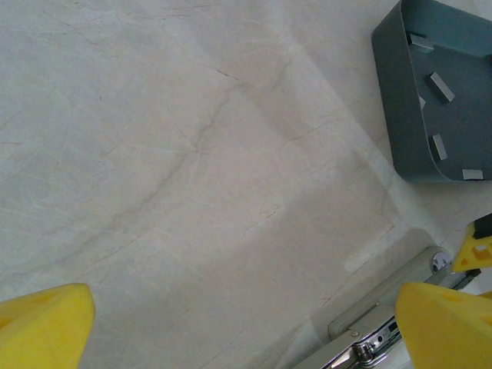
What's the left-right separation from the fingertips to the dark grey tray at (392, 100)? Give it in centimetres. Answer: From here, 14.4 centimeters to the right.
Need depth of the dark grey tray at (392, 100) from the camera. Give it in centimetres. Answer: 28.7 centimeters, roughly.
